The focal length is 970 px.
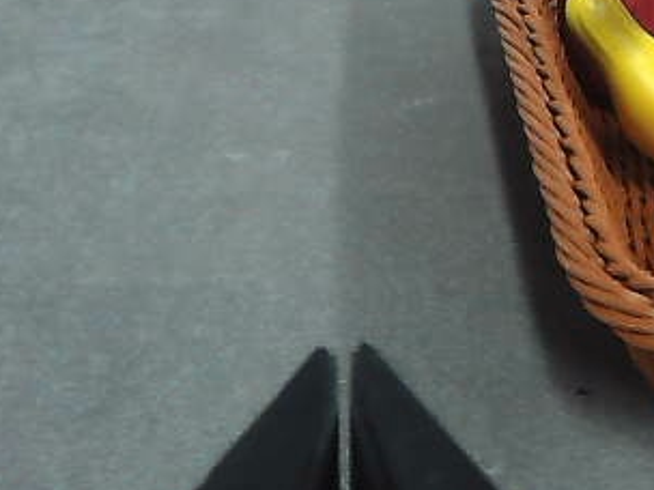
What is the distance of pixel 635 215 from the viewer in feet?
1.041

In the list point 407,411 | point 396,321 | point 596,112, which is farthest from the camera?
point 596,112

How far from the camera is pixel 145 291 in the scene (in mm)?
317

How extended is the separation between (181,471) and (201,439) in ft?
0.036

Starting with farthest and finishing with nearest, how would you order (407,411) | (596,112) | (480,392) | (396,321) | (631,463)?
1. (596,112)
2. (396,321)
3. (480,392)
4. (631,463)
5. (407,411)

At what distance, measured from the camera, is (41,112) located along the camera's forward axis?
40.7 cm

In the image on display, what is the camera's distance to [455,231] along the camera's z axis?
13.10 inches

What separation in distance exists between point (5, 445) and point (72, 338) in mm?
41

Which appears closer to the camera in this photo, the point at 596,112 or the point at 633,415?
the point at 633,415

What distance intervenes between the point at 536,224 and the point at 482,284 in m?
0.037

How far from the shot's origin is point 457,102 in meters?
0.399

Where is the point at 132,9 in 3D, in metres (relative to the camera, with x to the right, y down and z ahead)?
(-0.098, -0.118, 0.481)

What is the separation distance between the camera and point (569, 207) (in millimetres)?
238

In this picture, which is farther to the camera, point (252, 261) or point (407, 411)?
point (252, 261)

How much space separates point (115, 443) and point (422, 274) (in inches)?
4.26

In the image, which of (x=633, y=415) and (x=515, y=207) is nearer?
(x=633, y=415)

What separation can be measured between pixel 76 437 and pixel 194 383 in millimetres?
35

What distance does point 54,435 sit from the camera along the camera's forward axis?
27.4 cm

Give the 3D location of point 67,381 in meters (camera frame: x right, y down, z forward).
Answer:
(-0.074, 0.039, 0.288)

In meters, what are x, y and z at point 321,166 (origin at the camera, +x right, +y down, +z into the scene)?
(-0.002, -0.030, 0.367)

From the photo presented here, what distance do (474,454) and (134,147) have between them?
0.627 ft

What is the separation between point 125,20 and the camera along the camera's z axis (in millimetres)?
473

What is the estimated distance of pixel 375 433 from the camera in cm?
10.1
